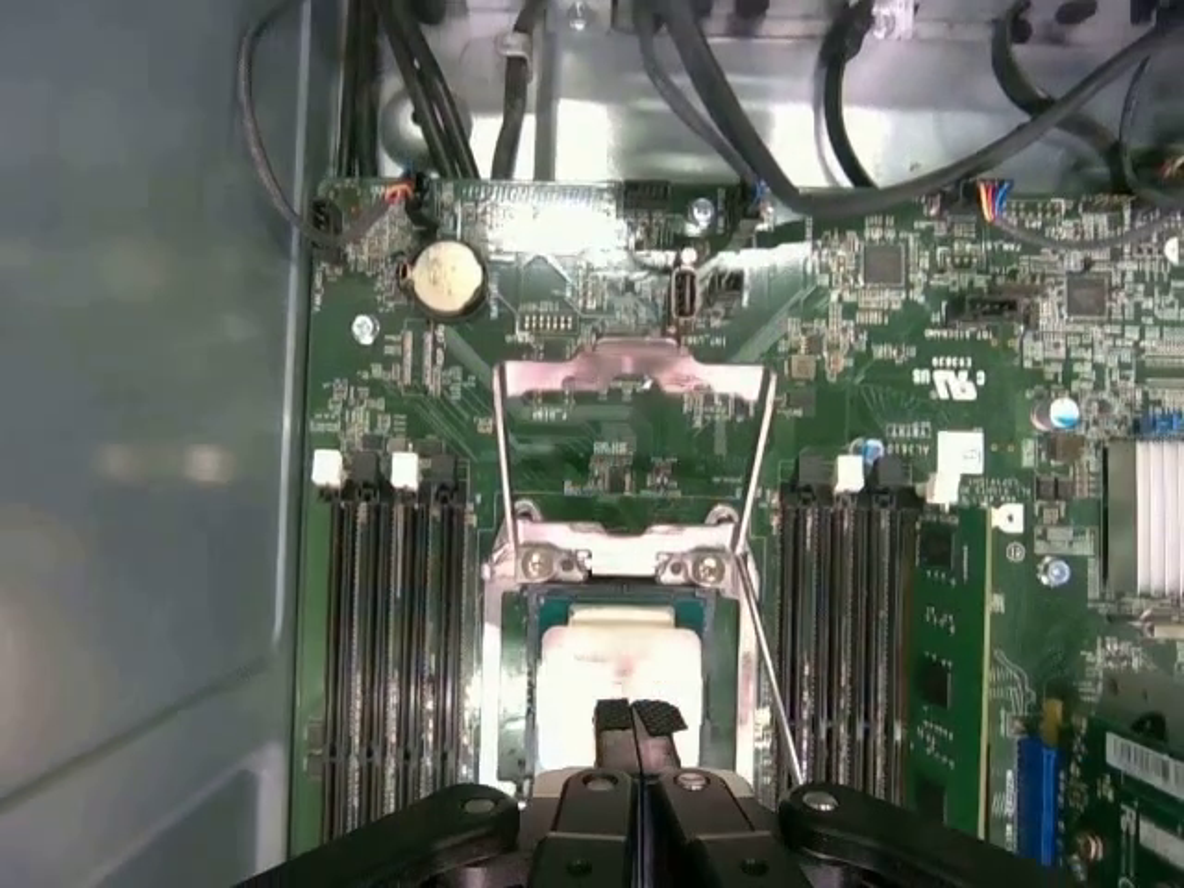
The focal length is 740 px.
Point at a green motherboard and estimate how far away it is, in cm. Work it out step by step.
Position in the image: (944, 420)
Edges: (304, 514), (1149, 532)
Size in pixels = √((1149 - 304)² + (532 - 514)²) = 845 px
Physical size ≈ 22.8 cm
Distance = focal length × physical size / size in pixels = 740 × 22.8 / 845 = 20.0 cm
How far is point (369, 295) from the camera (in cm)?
20.8
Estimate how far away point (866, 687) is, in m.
0.200
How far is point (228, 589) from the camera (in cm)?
17.3
